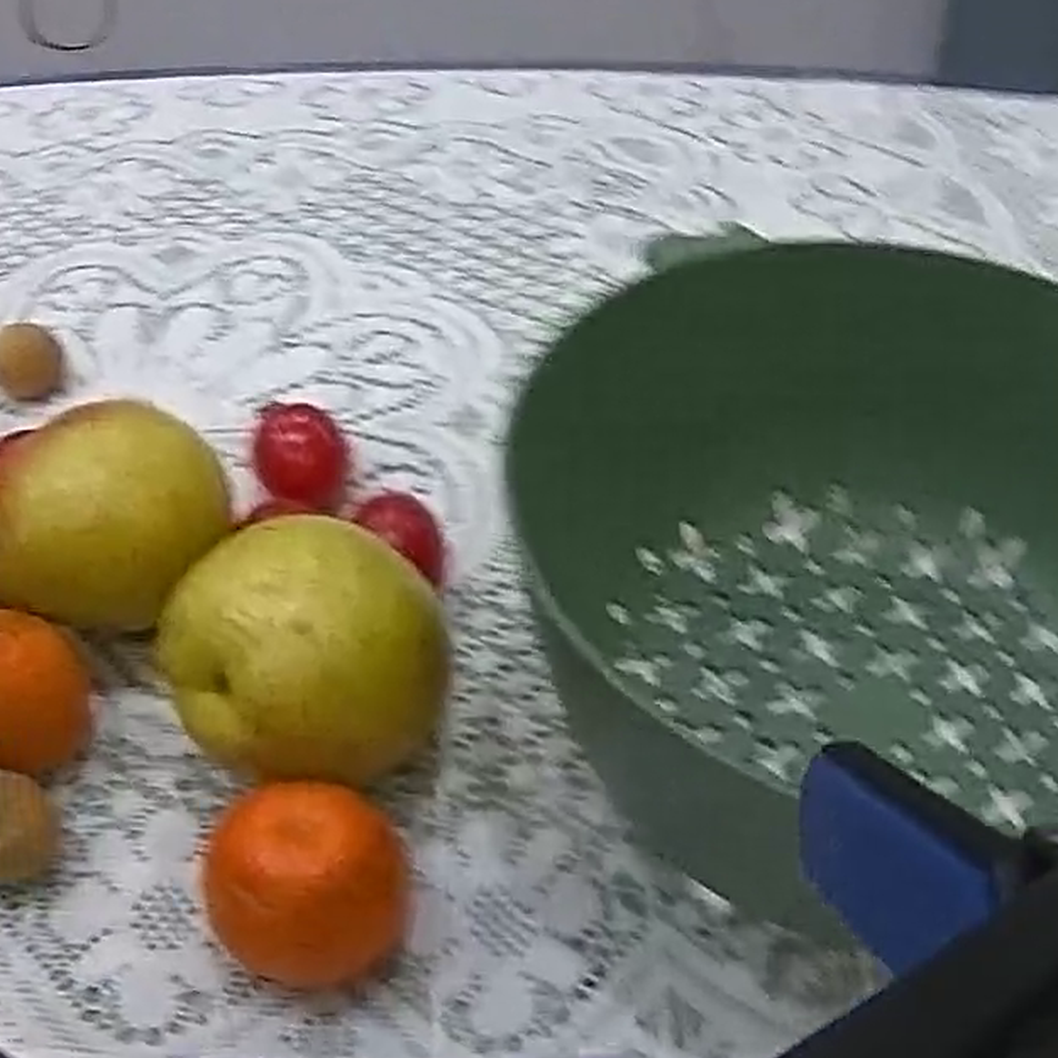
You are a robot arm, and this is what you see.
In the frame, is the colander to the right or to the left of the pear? right
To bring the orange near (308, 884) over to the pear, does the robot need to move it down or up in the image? up
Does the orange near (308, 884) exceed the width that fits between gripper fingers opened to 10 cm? no
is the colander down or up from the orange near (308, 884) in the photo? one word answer up
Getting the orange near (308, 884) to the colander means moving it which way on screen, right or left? right
